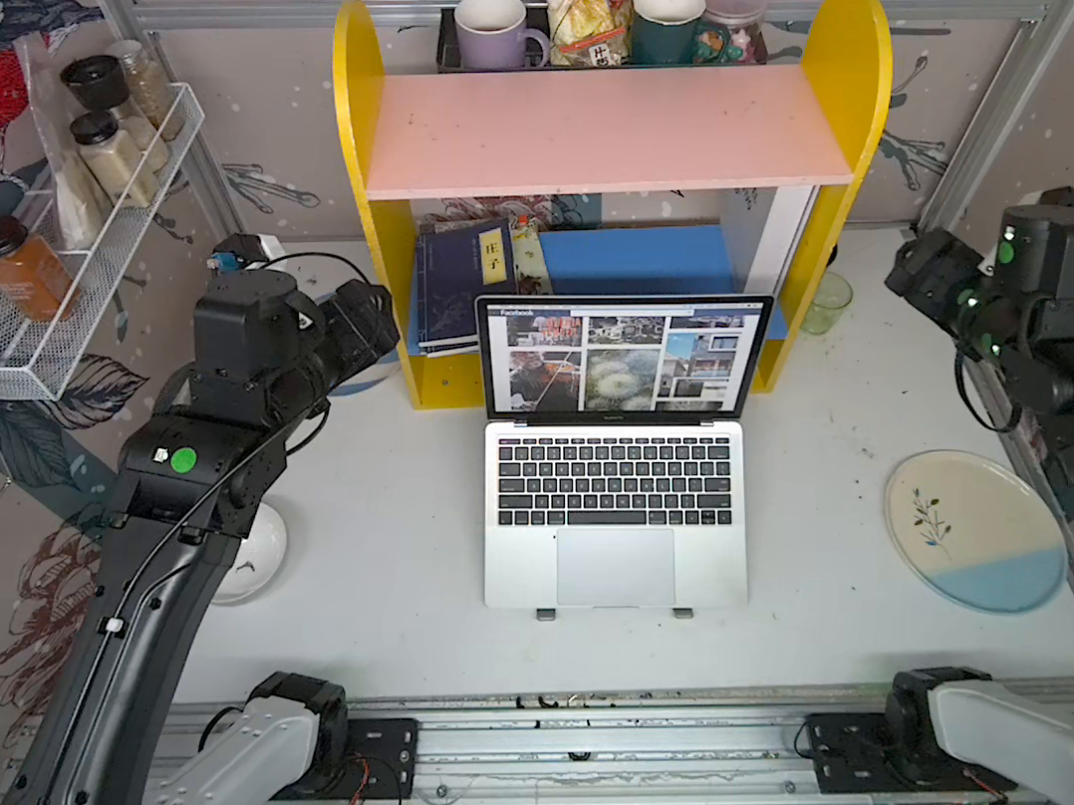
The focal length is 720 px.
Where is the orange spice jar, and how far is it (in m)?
(19, 263), 0.664 m
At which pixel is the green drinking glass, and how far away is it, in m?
(818, 319), 1.082 m
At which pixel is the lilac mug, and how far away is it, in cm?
(492, 33), 82.4 cm
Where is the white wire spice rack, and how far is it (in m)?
(16, 337), 0.711 m
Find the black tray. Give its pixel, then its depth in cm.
(553, 66), 88.6 cm
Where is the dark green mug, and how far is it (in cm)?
(669, 11), 85.9 cm
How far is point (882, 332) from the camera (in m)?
1.109
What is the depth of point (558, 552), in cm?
84.1
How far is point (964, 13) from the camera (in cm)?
95.6
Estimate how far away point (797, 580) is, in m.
0.855
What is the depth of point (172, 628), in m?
0.469
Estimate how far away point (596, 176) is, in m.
0.721
